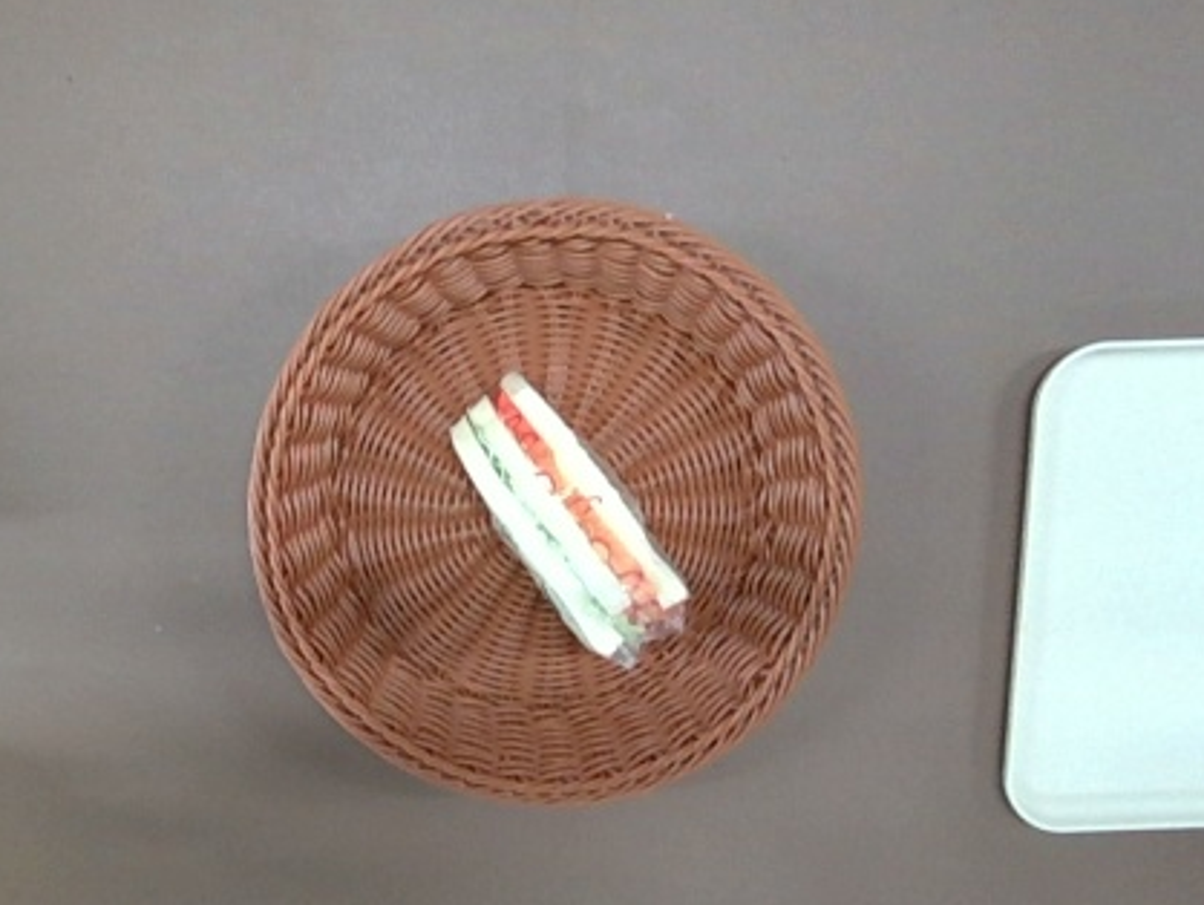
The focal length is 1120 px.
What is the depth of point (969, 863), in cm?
63.2
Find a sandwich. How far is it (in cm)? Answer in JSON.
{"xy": [568, 514], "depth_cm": 50.2}
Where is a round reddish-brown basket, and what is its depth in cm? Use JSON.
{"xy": [370, 678], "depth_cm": 57.9}
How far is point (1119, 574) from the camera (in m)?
0.591
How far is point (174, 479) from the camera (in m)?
0.592
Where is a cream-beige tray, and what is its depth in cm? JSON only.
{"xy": [1202, 592], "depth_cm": 59.2}
